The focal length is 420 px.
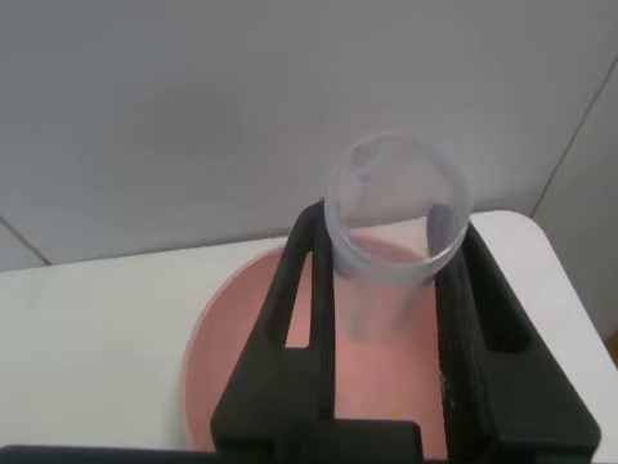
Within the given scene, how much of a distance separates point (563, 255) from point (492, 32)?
322mm

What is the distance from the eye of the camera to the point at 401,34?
0.215m

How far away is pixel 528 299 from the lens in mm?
287

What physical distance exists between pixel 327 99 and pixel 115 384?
0.221 m

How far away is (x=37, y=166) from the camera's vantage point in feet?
0.848

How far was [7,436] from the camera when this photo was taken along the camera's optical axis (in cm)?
26.1

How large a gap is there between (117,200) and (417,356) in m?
0.218

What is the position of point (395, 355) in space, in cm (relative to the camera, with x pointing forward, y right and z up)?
(25.0, 5.3, -7.5)

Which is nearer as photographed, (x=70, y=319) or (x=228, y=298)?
(x=228, y=298)

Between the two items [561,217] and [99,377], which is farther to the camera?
[561,217]

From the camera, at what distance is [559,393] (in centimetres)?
6.6

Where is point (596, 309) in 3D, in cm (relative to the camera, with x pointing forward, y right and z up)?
(63.9, 47.2, -12.8)

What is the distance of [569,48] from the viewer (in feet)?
0.761

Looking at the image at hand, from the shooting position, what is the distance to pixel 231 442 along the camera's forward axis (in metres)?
0.067

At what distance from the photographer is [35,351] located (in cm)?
29.3

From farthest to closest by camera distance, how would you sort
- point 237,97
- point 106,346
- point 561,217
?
point 561,217, point 106,346, point 237,97

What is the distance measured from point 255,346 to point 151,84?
0.186 metres
